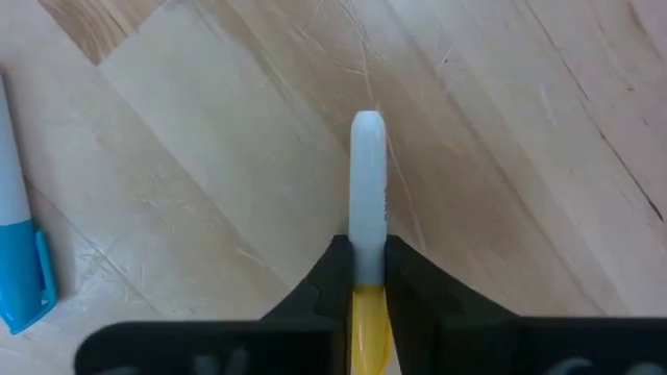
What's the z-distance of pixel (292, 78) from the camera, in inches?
3.8in, roughly.
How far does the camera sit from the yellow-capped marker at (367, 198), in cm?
Roughly 9.3cm.
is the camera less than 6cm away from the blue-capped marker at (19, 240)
No.
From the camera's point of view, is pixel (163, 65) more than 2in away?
Yes.
